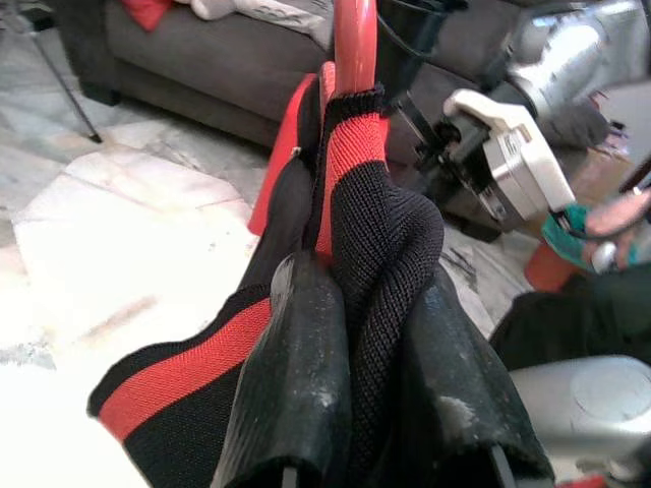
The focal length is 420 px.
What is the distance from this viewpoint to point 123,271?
102.6 centimetres

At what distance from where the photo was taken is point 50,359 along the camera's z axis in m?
0.84

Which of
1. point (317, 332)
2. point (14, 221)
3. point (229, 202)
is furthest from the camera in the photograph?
point (229, 202)

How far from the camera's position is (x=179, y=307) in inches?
39.33

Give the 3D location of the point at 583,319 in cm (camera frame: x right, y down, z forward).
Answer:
(33.9, 10.2, 54.7)

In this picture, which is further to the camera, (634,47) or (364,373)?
(634,47)

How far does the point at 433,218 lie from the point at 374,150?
17mm

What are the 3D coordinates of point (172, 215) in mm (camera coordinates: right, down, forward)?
(-469, -85, 1225)

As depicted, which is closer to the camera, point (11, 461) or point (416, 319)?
point (416, 319)

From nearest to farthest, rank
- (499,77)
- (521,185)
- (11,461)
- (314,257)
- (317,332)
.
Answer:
(317,332) → (314,257) → (521,185) → (499,77) → (11,461)

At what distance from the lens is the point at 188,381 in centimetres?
10.7

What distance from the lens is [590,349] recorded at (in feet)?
1.75

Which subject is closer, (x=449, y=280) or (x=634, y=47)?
(x=449, y=280)

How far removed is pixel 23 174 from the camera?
1169 mm

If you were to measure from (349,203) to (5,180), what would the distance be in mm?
1401

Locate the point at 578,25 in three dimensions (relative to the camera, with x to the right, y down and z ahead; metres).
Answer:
(0.172, -0.151, 0.284)

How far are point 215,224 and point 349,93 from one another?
4.022 feet

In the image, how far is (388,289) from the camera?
0.07m

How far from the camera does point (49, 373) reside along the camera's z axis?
2.685ft

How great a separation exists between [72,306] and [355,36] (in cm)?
104.8

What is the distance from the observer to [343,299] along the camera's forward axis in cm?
7.1

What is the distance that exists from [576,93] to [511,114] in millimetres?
107

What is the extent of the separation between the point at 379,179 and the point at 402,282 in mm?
20
